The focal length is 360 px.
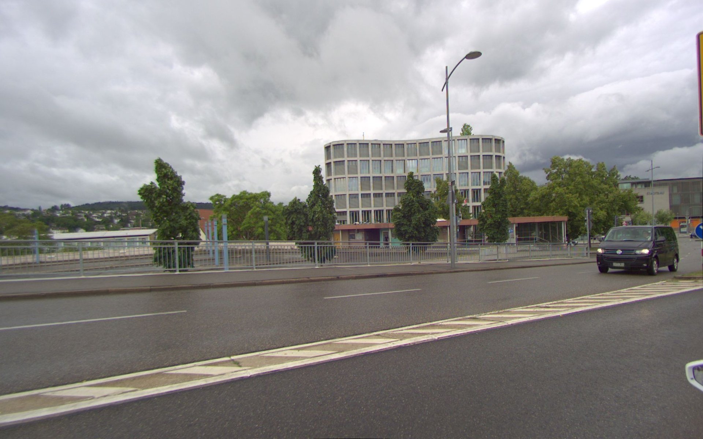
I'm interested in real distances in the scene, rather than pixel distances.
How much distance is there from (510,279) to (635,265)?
9473 mm

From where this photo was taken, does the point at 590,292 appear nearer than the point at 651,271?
Yes

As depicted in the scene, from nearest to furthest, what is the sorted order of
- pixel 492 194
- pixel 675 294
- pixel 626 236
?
pixel 675 294 < pixel 626 236 < pixel 492 194

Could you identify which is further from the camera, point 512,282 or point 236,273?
point 236,273

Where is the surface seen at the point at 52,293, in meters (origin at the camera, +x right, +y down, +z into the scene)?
(-6.84, 1.57, 8.19)

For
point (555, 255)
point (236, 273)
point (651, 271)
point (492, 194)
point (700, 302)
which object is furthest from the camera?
point (555, 255)

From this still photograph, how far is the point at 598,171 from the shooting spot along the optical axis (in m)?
48.0

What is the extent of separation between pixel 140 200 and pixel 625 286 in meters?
14.6

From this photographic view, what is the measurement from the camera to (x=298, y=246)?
13.8 meters

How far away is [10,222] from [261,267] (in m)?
56.8

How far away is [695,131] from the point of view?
13.4 metres

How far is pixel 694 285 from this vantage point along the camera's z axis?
928 cm

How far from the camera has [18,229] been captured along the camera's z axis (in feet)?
157

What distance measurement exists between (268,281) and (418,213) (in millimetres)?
9107

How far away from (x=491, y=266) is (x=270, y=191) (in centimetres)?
4542

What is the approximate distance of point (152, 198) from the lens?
39.1 feet

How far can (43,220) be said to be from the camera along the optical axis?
50.0m

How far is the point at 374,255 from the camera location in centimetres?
1585

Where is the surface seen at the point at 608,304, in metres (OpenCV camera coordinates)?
(4.87, 1.51, 6.89)

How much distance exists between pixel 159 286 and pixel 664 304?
37.0 ft

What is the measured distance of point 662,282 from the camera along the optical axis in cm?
998

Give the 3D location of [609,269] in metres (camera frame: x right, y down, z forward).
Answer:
(10.36, 1.87, 14.66)

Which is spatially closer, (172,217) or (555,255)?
(172,217)
